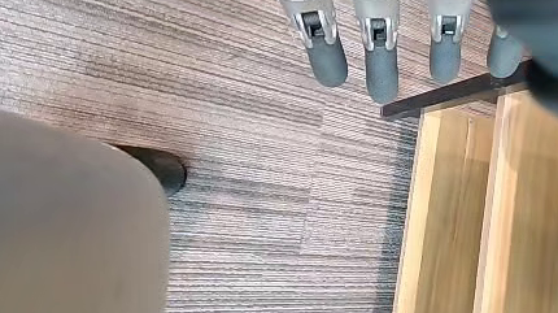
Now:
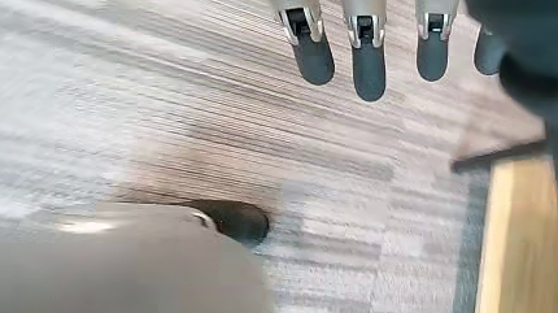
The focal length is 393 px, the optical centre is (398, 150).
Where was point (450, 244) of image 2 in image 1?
[381, 189]
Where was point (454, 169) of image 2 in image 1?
[385, 115]
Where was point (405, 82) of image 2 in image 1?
hidden
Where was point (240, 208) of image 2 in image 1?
[153, 155]
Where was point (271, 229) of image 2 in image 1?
[190, 175]
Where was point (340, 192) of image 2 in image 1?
[265, 137]
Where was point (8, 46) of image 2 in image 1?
out of view
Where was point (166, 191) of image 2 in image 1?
[62, 135]
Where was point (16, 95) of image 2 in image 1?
out of view
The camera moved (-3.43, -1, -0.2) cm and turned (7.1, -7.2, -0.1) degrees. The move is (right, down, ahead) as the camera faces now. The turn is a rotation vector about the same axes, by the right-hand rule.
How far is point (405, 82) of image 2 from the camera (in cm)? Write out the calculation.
In image 1: hidden, so can't triangulate
Depth ≈ 66.3 cm
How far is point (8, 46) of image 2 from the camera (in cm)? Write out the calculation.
In image 1: out of view, so can't triangulate
Depth ≈ 46.4 cm
